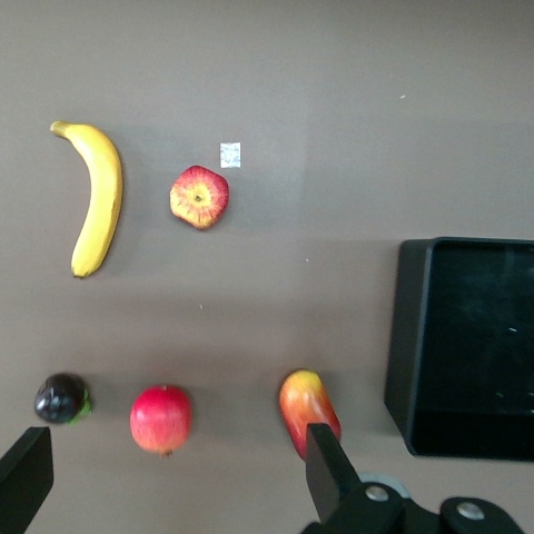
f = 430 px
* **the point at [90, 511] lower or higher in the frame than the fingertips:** lower
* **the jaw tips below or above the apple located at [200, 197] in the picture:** below
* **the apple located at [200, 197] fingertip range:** 13.8 inches
